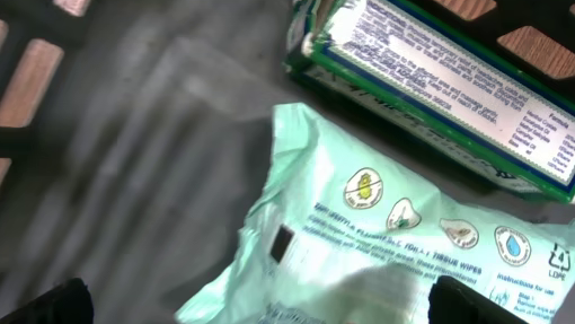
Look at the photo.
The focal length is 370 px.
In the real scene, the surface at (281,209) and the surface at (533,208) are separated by 109mm, point to point.
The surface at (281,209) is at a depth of 104mm.
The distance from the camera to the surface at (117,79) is 122mm.
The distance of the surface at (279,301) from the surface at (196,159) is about 58mm.
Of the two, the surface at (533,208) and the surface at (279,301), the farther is the surface at (533,208).
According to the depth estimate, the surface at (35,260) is 124mm from the camera.
